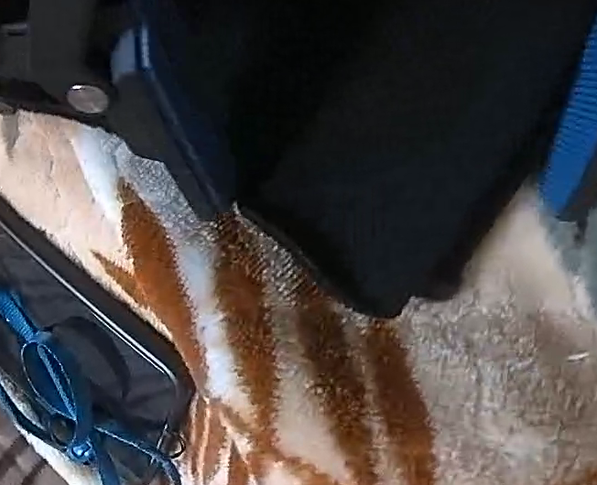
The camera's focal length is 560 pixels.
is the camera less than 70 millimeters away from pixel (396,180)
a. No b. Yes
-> a
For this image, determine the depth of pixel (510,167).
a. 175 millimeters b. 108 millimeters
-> b
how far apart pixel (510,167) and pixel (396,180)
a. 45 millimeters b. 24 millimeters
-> b
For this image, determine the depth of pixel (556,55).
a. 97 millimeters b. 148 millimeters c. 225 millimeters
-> a
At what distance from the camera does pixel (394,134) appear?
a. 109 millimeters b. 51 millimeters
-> a
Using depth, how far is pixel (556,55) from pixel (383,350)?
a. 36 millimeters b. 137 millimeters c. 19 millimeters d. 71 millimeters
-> d
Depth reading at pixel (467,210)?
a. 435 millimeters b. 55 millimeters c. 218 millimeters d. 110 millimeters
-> d
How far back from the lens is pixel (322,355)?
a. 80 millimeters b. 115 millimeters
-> b
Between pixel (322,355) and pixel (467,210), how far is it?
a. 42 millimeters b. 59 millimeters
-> a
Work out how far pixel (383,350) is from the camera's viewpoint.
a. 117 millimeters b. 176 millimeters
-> a
